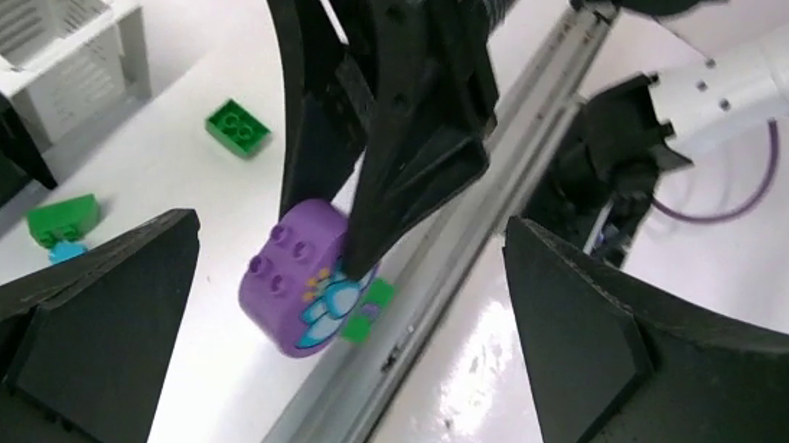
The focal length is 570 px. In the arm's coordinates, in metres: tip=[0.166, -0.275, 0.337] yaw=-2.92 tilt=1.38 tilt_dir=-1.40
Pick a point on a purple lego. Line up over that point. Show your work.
Purple lego: pixel (299, 295)
Spot straight below the gripper: (295, 306)
Offset right in the image ~ 0.001 m
Offset up in the image ~ 0.004 m
Image right, in the arm's axes = (cos(yaw), sin(yaw)) = (cos(-2.92), sin(-2.92)) = (-0.976, -0.220)
Image up, in the arm's axes = (-sin(yaw), cos(yaw)) = (0.220, -0.976)
Move = offset right * image right + offset up * image up = 0.001 * (-0.976, -0.220) + 0.004 * (0.220, -0.976) = (0.000, -0.004) m
Goal = tip + move = (0.166, -0.275) + (0.000, -0.004) = (0.166, -0.279) m
Length of the move = sqrt(0.000**2 + (-0.004)**2) = 0.004 m
Lined up before the move (within 0.02 m)? 0.004 < 0.02, so yes
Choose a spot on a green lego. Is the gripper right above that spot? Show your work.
Green lego: pixel (64, 221)
Spot straight below the gripper: (295, 306)
Offset right in the image ~ -0.147 m
Offset up in the image ~ 0.100 m
Image right, in the arm's axes = (cos(yaw), sin(yaw)) = (cos(-2.92), sin(-2.92)) = (-0.976, -0.220)
Image up, in the arm's axes = (-sin(yaw), cos(yaw)) = (0.220, -0.976)
Move = offset right * image right + offset up * image up = -0.147 * (-0.976, -0.220) + 0.100 * (0.220, -0.976) = (0.165, -0.065) m
Goal = tip + move = (0.166, -0.275) + (0.165, -0.065) = (0.331, -0.340) m
Length of the move = sqrt(0.165**2 + (-0.065)**2) = 0.177 m
Lined up (within 0.02 m)? 0.177 >= 0.02, so no
